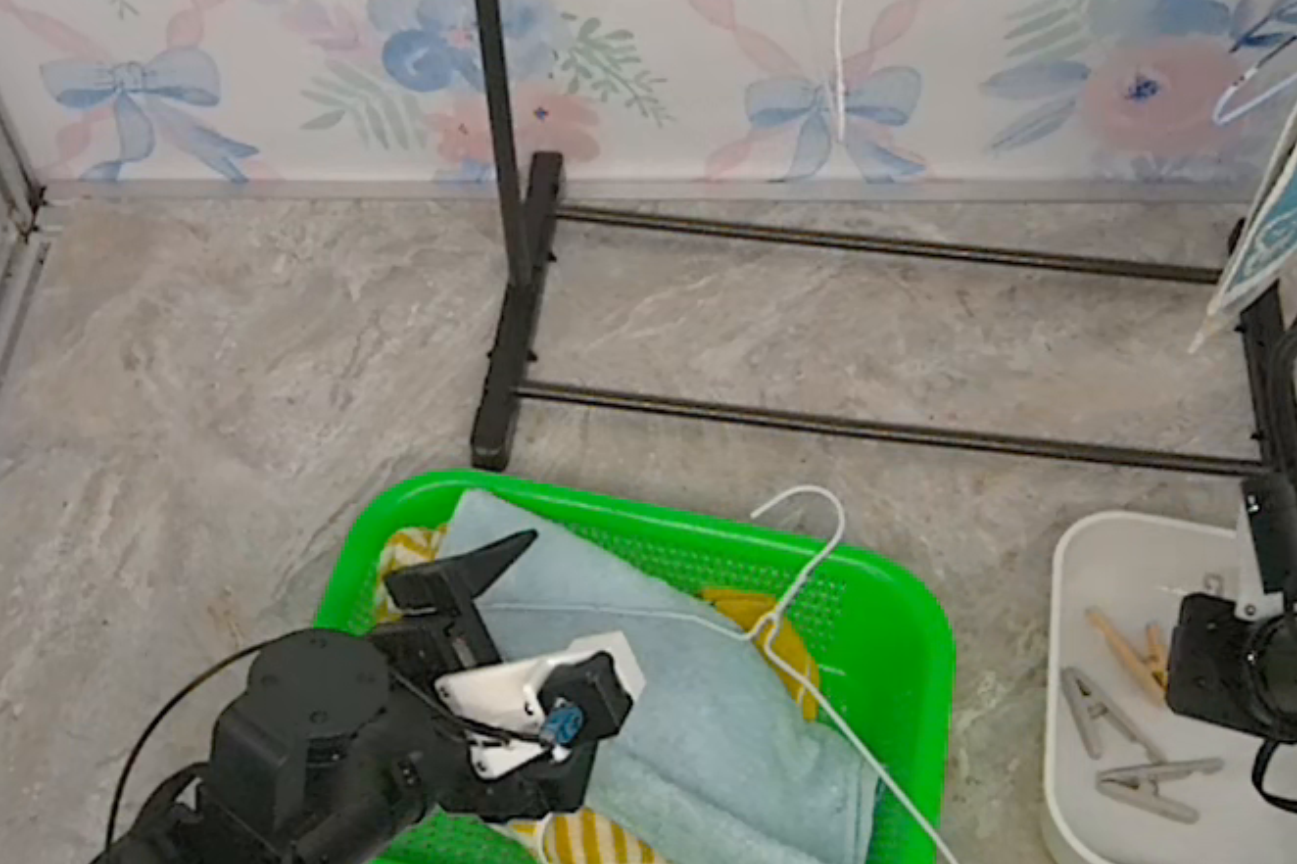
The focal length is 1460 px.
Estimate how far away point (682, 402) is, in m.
1.09
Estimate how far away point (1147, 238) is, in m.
1.21
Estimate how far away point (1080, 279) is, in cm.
118.5
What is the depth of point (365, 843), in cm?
64.4
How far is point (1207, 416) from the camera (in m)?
1.10
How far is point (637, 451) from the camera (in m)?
1.07
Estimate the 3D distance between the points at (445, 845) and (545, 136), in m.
0.59
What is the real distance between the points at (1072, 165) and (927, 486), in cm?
37.1
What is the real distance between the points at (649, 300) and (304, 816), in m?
0.63
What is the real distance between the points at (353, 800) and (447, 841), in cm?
29.4
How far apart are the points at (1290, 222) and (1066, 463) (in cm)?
25.5
